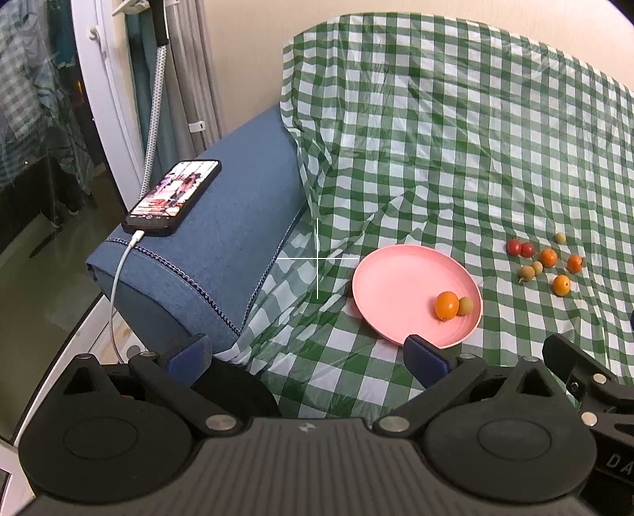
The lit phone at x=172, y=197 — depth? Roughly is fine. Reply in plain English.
From where the picture was taken, the lit phone at x=172, y=197 is about 33 cm away.
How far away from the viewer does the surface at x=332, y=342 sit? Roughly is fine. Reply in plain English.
The estimated depth of the surface at x=332, y=342 from the camera is 38 cm.
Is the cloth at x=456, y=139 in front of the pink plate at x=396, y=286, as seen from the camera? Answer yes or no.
no
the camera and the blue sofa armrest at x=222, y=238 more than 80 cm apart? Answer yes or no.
no
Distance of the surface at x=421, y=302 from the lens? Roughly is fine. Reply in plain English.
In camera coordinates, the surface at x=421, y=302 has a depth of 41 cm.
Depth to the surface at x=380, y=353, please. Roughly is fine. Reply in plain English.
From where the picture was taken, the surface at x=380, y=353 is about 36 cm away.
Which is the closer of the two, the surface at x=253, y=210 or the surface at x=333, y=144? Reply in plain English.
In the depth comparison of the surface at x=253, y=210 and the surface at x=333, y=144, the closer one is the surface at x=253, y=210.
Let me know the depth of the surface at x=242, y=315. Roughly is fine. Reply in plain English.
From the viewpoint of this photo, the surface at x=242, y=315 is 35 cm away.
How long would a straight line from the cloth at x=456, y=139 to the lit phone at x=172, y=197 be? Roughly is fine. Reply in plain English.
The estimated distance from the lit phone at x=172, y=197 to the cloth at x=456, y=139 is 62 cm.
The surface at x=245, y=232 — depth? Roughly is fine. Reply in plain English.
The surface at x=245, y=232 is at a depth of 36 cm.
